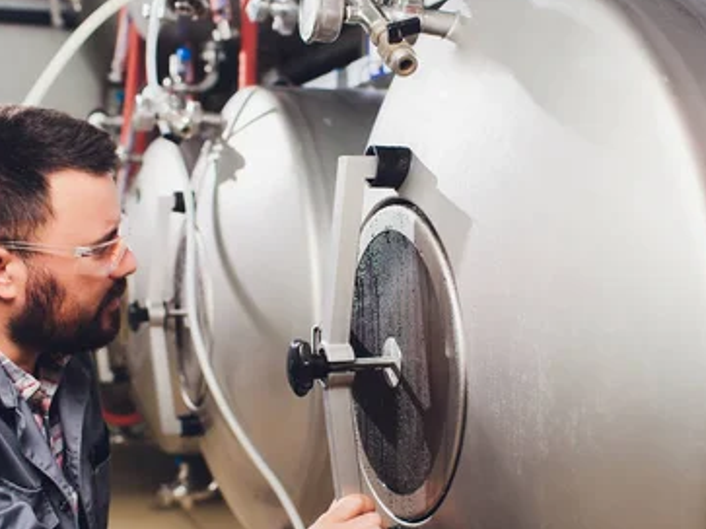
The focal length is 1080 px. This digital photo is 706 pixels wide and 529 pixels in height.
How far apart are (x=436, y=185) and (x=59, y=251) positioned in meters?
0.41

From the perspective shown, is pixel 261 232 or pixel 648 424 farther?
pixel 261 232

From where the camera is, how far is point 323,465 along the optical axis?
167cm

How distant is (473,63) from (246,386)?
0.87 m

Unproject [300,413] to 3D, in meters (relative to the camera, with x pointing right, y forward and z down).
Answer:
(-0.08, 1.66, 0.23)

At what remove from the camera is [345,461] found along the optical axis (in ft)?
3.82

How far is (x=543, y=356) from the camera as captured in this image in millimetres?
887

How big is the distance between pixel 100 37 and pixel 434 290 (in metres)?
2.90

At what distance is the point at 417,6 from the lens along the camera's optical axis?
1.08m

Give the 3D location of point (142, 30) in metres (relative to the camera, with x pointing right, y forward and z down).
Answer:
(-0.52, 2.70, -0.58)

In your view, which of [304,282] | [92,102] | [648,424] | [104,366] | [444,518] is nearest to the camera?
[648,424]

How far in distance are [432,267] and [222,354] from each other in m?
0.85

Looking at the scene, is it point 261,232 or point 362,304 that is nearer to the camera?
point 362,304

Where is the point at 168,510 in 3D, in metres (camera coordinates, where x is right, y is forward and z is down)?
(-0.52, 3.02, 0.69)

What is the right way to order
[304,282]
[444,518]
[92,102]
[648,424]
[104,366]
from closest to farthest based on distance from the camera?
[648,424]
[444,518]
[304,282]
[104,366]
[92,102]

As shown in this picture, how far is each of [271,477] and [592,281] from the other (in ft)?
2.15

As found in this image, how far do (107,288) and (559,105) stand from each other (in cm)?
56

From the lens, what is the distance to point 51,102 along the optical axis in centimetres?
418

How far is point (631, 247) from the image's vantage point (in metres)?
0.82

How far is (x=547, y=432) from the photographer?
0.88 m

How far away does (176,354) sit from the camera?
2241 millimetres

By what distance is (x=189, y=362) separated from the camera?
215 centimetres

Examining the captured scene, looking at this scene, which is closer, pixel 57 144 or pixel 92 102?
pixel 57 144
